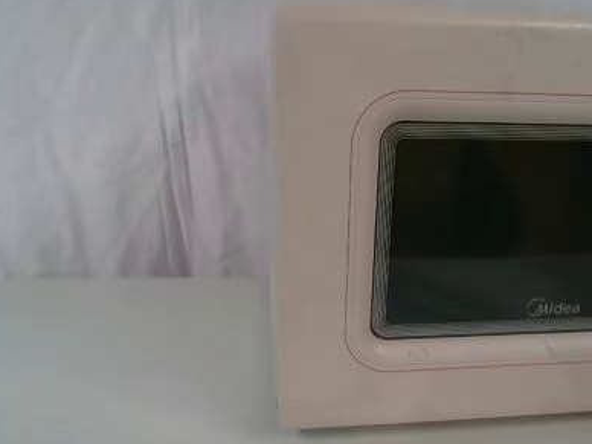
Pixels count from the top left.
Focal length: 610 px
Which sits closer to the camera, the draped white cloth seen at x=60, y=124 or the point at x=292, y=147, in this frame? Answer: I'd say the point at x=292, y=147.
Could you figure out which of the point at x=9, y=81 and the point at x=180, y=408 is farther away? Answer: That's the point at x=9, y=81.
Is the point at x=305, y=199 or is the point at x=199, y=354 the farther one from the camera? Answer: Farther: the point at x=199, y=354
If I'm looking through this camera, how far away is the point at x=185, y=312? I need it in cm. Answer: 55.4 cm or so.
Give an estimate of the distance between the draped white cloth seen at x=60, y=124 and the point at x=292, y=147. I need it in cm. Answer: Best guess: 43.5 cm.
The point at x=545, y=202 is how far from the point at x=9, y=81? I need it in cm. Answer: 54.5 cm or so.
